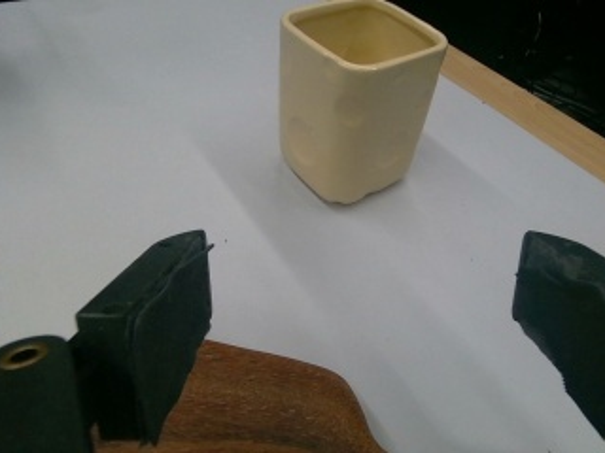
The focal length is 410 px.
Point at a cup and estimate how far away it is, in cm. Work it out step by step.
Location: (362, 51)
Edges: (280, 101), (430, 101)
Size in pixels = 430 - 280 = 150 px
Actual size ≈ 9.7 cm
Depth = focal length * actual size / size in pixels = 410 * 9.7 / 150 = 26.5 cm
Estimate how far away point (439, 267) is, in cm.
26.9
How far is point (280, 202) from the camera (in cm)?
29.5
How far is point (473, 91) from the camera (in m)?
0.45
